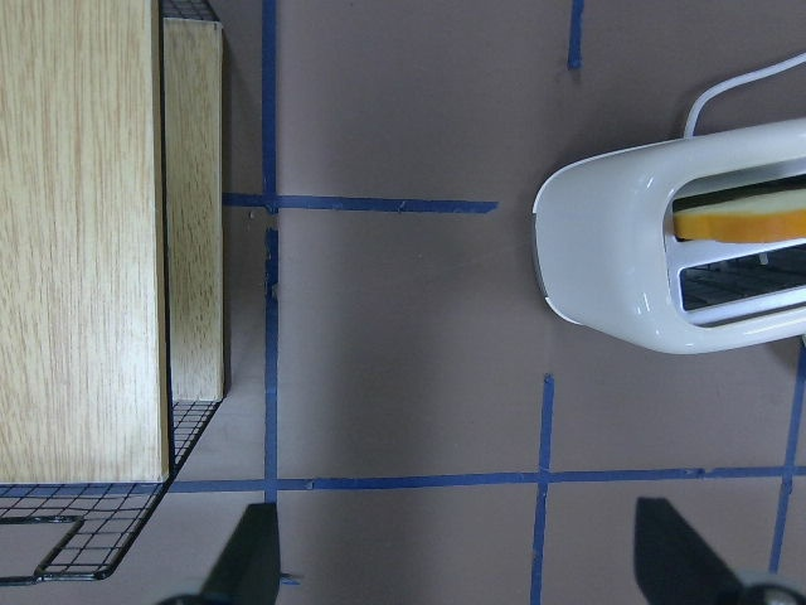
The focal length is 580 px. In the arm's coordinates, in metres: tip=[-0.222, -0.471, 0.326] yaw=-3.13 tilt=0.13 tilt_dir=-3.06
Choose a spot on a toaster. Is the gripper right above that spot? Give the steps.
Toaster: pixel (605, 252)
Spot straight below the gripper: (372, 333)
Offset right in the image: about 0.138 m
Offset up in the image: about 0.065 m
Image right, in the arm's axes = (cos(yaw), sin(yaw)) = (cos(-3.13), sin(-3.13)) = (-1.000, -0.012)
Image up, in the arm's axes = (-sin(yaw), cos(yaw)) = (0.012, -1.000)
Move = offset right * image right + offset up * image up = 0.138 * (-1.000, -0.012) + 0.065 * (0.012, -1.000) = (-0.137, -0.067) m
Goal = tip + move = (-0.222, -0.471) + (-0.137, -0.067) = (-0.359, -0.538) m
Length of the move = sqrt((-0.137)^2 + (-0.067)^2) = 0.153 m
Lined up (within 0.02 m)? 0.153 >= 0.02, so no
